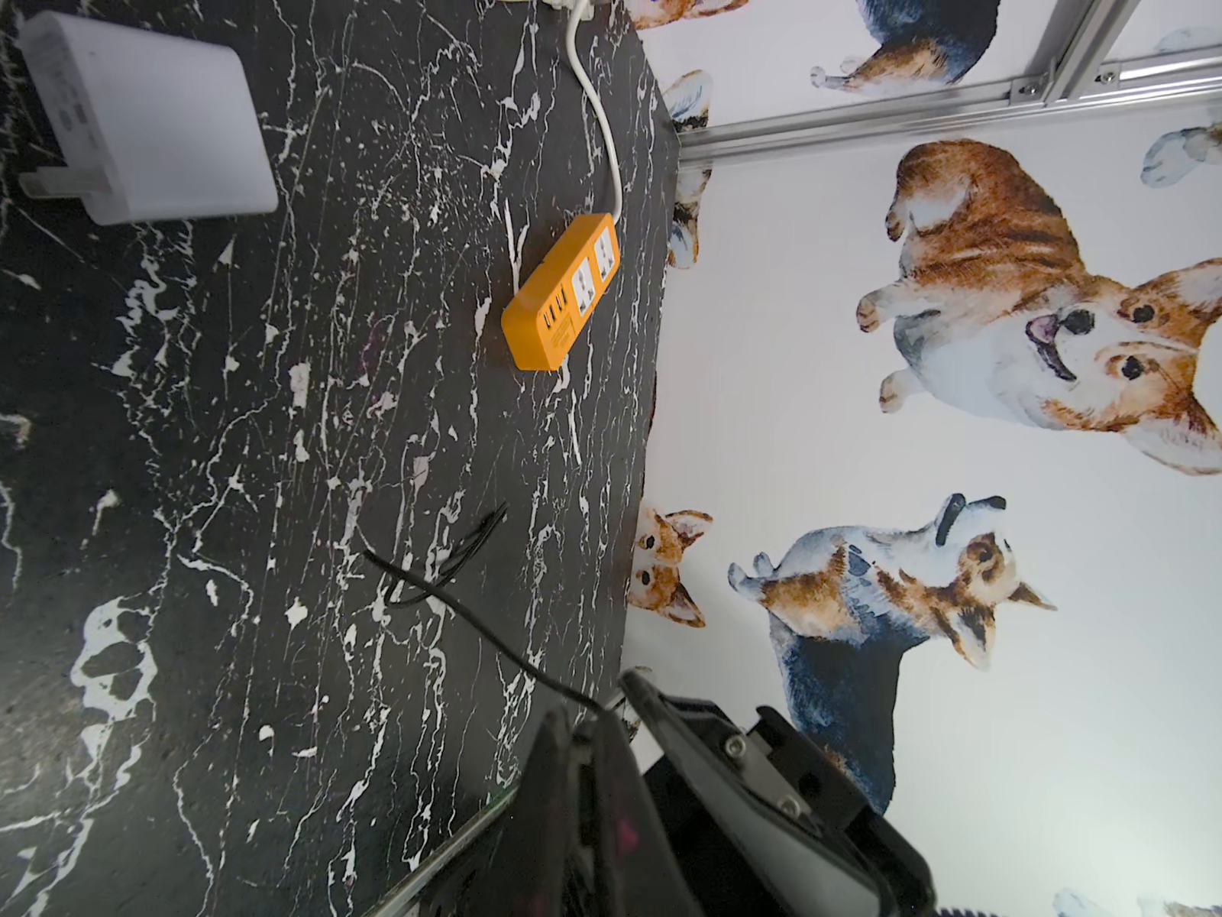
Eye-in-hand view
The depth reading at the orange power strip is 15 inches.
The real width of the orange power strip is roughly 2 inches.
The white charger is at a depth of 6 inches.
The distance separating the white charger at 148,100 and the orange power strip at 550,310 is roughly 10 inches.
